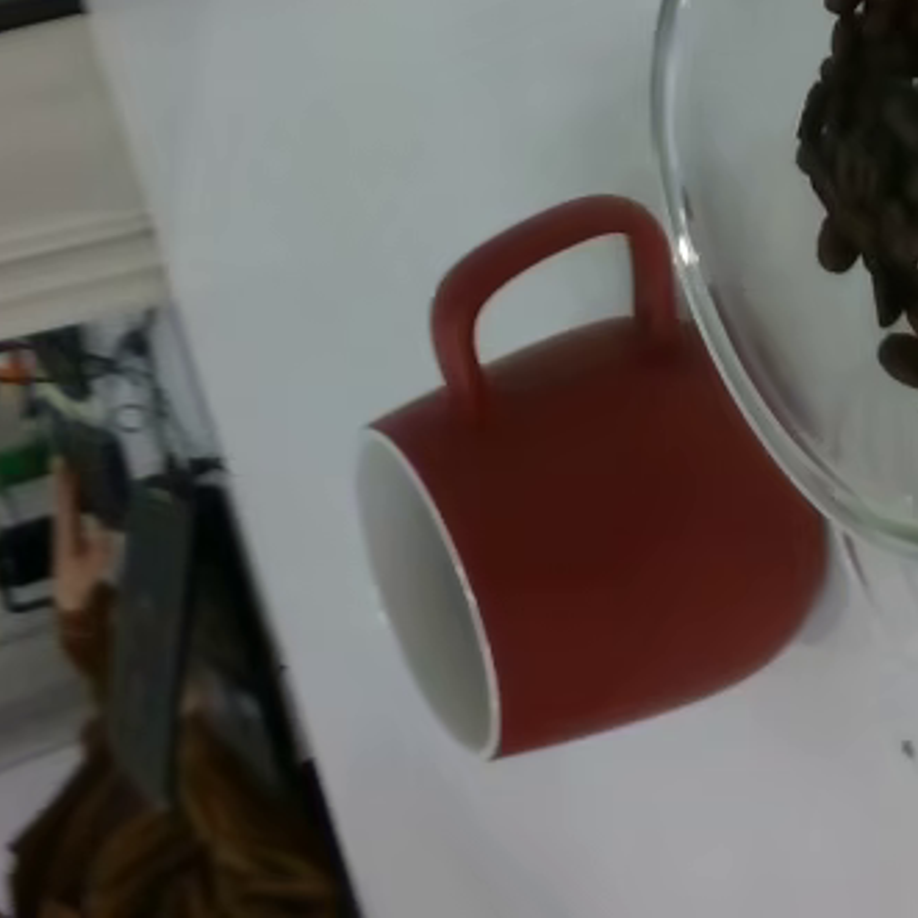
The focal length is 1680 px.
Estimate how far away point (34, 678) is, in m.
2.79
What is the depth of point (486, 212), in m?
0.51
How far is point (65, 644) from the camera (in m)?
2.07
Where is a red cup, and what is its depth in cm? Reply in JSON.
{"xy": [592, 550], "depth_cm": 35.2}
